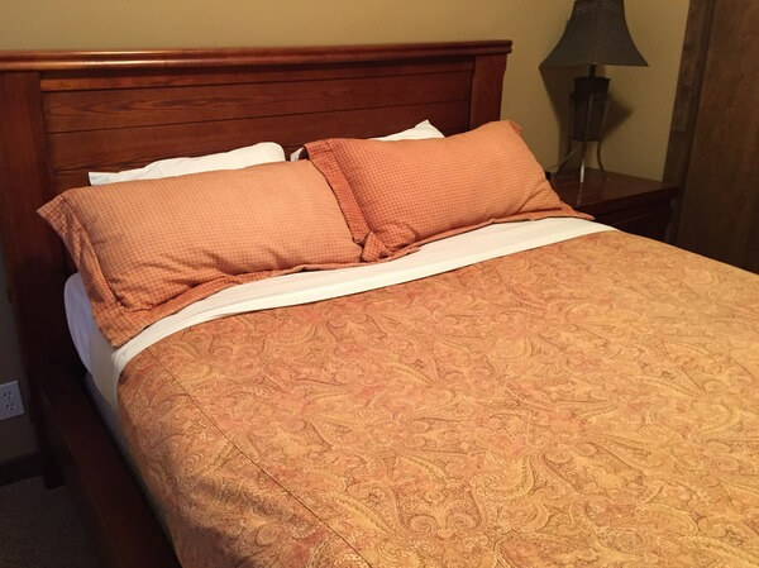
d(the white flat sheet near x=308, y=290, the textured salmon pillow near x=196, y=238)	1.0 ft
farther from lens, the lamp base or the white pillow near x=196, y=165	The lamp base
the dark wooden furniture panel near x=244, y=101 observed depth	10.1 ft
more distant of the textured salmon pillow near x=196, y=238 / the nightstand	The nightstand
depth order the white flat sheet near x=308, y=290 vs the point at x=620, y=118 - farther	The point at x=620, y=118
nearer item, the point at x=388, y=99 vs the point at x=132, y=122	The point at x=132, y=122
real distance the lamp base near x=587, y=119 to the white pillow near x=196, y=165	5.1 ft
